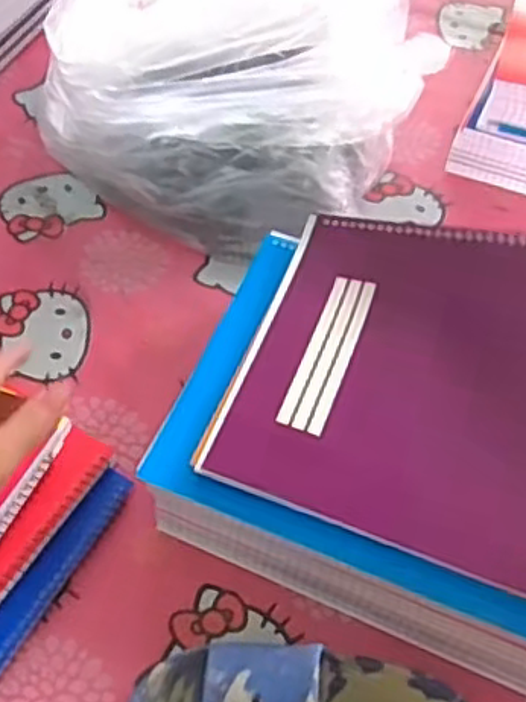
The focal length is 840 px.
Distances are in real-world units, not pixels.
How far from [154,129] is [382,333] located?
0.803 ft

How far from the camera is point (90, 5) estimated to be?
2.030 ft

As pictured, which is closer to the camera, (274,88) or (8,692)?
(8,692)

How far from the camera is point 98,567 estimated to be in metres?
0.51

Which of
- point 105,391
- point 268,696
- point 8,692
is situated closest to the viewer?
point 268,696

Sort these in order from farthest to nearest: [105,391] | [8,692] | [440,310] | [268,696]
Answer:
[105,391]
[440,310]
[8,692]
[268,696]

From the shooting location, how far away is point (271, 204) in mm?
632

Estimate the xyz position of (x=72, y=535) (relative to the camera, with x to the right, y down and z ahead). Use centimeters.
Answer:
(-11.5, 11.1, 50.4)

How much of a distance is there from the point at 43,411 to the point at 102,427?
109 millimetres

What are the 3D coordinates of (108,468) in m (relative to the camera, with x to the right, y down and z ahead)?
(-0.097, 0.074, 0.526)

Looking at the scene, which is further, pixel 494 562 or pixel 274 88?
pixel 274 88

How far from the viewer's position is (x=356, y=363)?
510mm

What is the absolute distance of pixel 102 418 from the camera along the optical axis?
0.56m

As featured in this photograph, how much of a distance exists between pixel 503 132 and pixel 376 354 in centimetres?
25.2

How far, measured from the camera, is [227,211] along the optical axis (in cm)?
63.5

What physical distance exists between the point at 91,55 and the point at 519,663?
465 mm

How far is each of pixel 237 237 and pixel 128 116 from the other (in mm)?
124

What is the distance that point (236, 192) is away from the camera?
634 millimetres

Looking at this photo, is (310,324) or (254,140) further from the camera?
(254,140)

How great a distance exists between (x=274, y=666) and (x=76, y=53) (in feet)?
1.38

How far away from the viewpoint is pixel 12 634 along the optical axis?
1.555 ft

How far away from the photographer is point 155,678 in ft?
1.49

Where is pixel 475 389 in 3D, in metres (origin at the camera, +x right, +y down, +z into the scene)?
(0.119, 0.021, 0.488)
